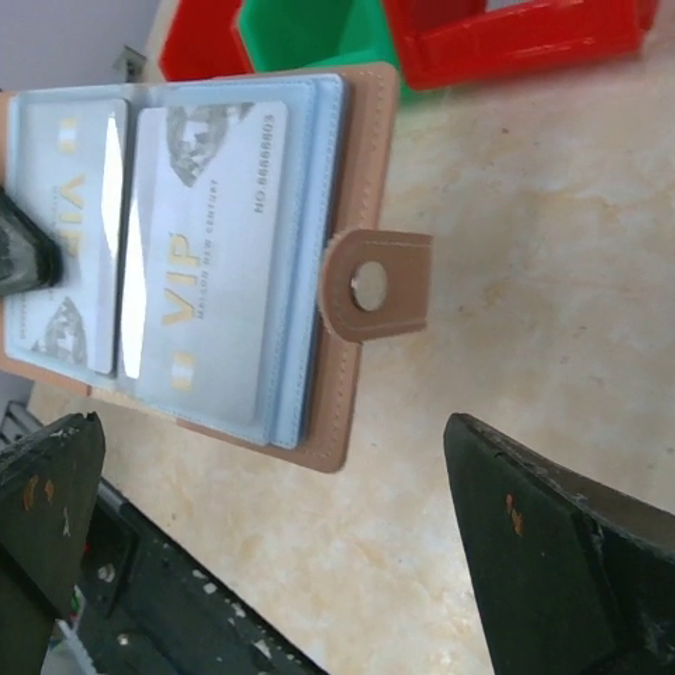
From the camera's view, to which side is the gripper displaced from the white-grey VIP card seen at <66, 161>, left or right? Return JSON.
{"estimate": "right"}
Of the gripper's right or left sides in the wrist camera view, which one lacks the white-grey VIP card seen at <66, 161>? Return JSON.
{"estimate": "right"}
